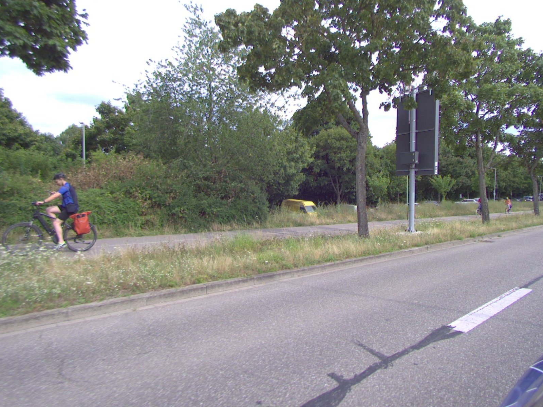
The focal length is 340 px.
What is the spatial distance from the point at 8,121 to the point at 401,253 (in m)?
31.3

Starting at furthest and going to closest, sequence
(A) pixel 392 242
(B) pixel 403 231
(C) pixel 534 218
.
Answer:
1. (C) pixel 534 218
2. (B) pixel 403 231
3. (A) pixel 392 242

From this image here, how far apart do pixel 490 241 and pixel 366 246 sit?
642cm

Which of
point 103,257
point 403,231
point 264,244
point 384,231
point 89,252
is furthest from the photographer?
point 403,231

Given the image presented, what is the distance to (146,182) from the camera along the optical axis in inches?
496

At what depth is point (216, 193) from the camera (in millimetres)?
14472

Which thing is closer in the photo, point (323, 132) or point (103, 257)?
point (103, 257)

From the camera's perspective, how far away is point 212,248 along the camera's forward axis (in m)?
7.08

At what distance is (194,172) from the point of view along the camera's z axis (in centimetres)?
1479

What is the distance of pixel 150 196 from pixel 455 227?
11887 millimetres

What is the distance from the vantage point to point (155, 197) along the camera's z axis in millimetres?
12466

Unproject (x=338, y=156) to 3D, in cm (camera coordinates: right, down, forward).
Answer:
(783, -525, 3940)

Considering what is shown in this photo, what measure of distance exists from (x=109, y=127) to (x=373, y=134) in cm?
3862

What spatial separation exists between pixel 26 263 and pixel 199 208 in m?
7.85

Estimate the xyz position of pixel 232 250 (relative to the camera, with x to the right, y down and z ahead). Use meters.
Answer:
(-0.94, 1.07, 8.07)

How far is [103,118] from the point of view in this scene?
23.5 meters

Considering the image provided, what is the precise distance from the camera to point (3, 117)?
2360 cm

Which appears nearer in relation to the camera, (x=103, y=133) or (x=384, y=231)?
(x=384, y=231)

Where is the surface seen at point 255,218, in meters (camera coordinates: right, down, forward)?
(-0.71, 0.66, 15.01)

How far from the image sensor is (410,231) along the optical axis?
1174 centimetres

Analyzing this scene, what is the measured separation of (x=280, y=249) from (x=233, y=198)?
23.4 ft

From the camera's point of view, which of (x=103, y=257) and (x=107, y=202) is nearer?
(x=103, y=257)

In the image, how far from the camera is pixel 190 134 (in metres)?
18.3
